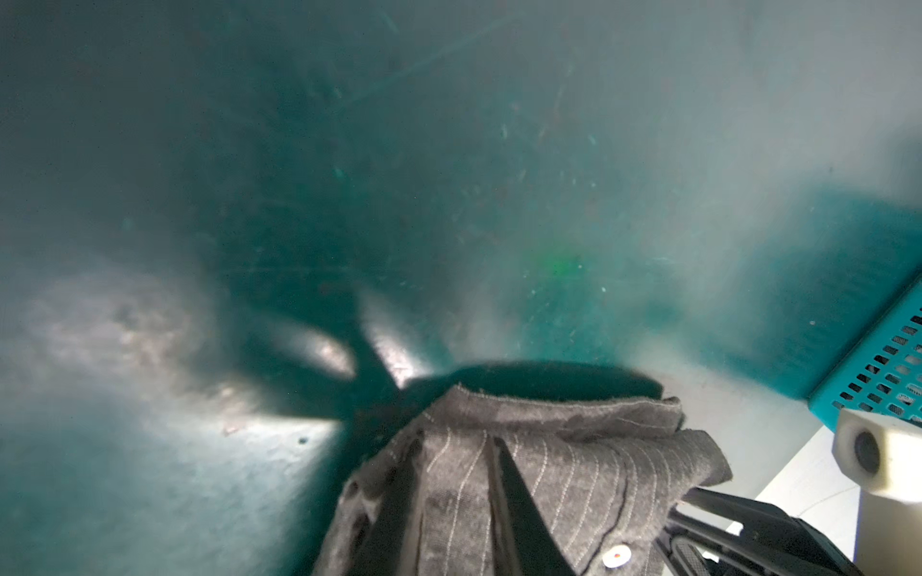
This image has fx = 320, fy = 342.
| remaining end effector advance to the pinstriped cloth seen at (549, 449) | 2.0 centimeters |
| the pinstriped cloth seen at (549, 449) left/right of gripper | right |
